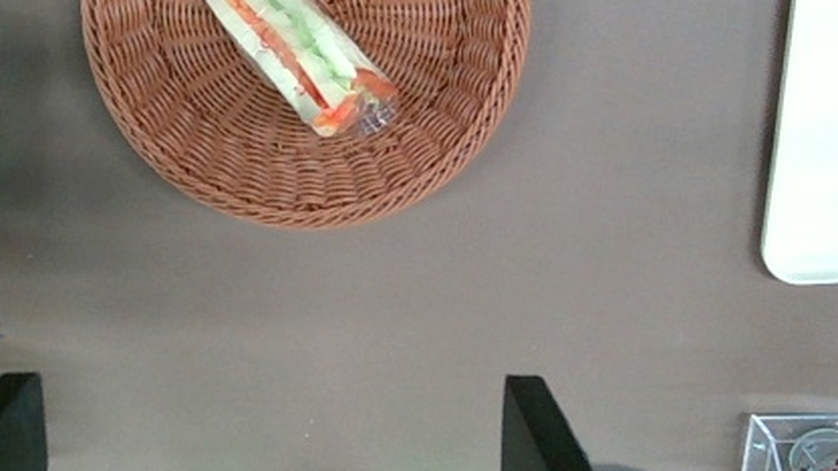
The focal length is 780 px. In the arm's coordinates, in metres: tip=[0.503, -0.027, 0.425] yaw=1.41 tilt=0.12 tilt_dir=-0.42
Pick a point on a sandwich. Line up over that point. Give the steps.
Sandwich: pixel (295, 39)
Going straight down, the gripper lands at: (330, 79)
Gap right in the picture ≈ -0.021 m
Gap up in the picture ≈ 0.020 m
Picture right, in the arm's axes = (cos(yaw), sin(yaw)) = (cos(1.41), sin(1.41)) = (0.160, 0.987)
Picture up, in the arm's axes = (-sin(yaw), cos(yaw)) = (-0.987, 0.160)
Move = gap right × picture right + gap up × picture up = -0.021 × (0.160, 0.987) + 0.020 × (-0.987, 0.160) = (-0.023, -0.018) m
Target = tip + move = (0.503, -0.027) + (-0.023, -0.018) = (0.480, -0.045) m
Length of the move = √((-0.023)² + (-0.018)²) = 0.029 m
Lined up before the move (within 0.02 m)? 0.029 ≥ 0.02, so no
